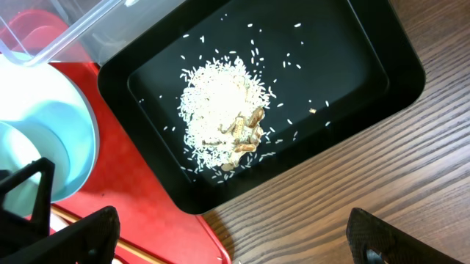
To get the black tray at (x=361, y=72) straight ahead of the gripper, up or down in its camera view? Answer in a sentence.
Shift up, then it points at the black tray.
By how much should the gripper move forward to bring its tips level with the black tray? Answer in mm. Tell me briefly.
176mm forward.
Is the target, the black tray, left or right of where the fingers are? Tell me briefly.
Right for the black tray.
